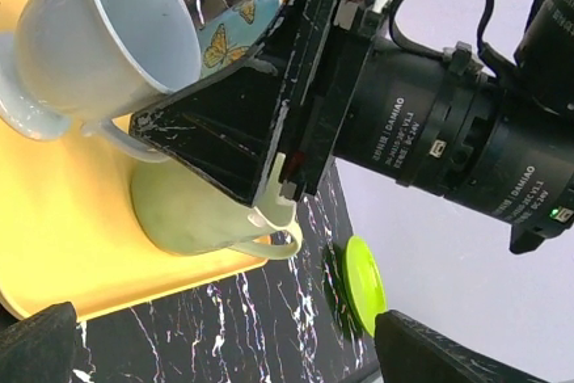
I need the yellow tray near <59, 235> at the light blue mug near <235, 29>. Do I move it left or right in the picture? Right.
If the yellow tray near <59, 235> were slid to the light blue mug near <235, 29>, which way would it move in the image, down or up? Up.
